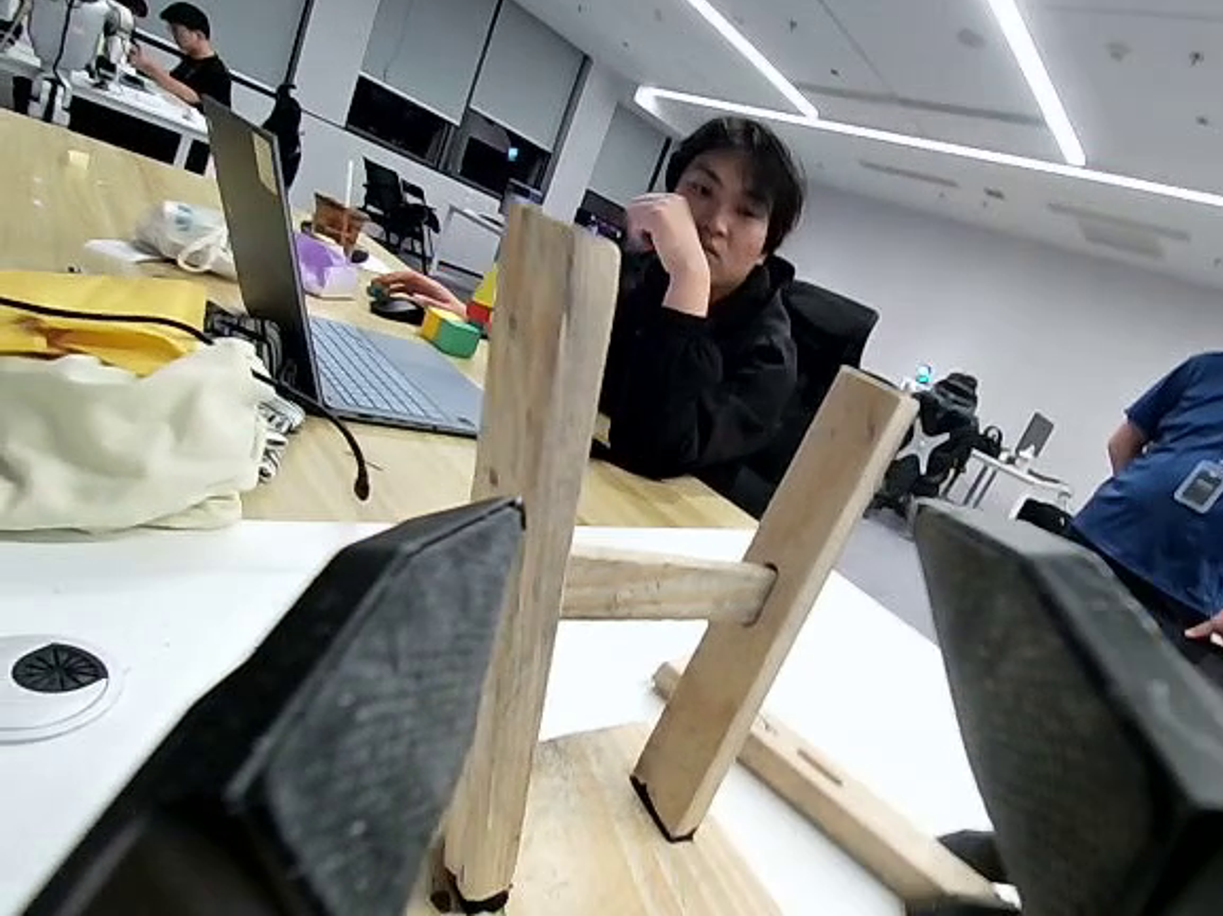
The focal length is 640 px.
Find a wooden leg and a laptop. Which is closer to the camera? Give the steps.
Wooden leg: at (859, 427), depth ≈ 23.8 cm
Laptop: at (374, 376), depth ≈ 69.6 cm
Compare the depths: 23.8 < 69.6
Closer to the camera: wooden leg
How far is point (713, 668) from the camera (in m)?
0.27
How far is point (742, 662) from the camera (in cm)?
26.1
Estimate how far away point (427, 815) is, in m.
0.07
